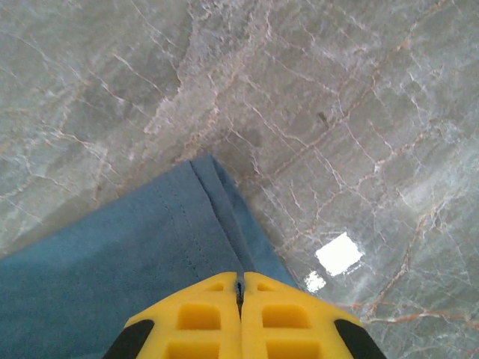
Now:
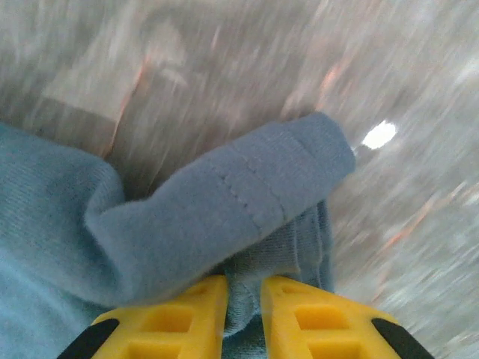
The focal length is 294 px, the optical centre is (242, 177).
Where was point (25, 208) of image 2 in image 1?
out of view
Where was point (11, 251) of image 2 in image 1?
out of view
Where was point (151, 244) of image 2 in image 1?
out of view
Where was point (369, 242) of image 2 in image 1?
out of view
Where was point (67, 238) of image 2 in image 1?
out of view
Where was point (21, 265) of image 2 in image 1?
out of view
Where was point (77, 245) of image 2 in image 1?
out of view
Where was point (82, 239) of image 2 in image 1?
out of view
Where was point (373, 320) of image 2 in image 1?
on the gripper
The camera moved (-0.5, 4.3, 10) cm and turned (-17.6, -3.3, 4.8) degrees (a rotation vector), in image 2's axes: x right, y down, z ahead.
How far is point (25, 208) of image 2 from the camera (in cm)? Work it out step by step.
Same point in image 1: out of view, so can't triangulate
Estimated depth ≈ 6.2 cm
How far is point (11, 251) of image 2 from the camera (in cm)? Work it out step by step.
Same point in image 1: out of view, so can't triangulate
Estimated depth ≈ 6.4 cm
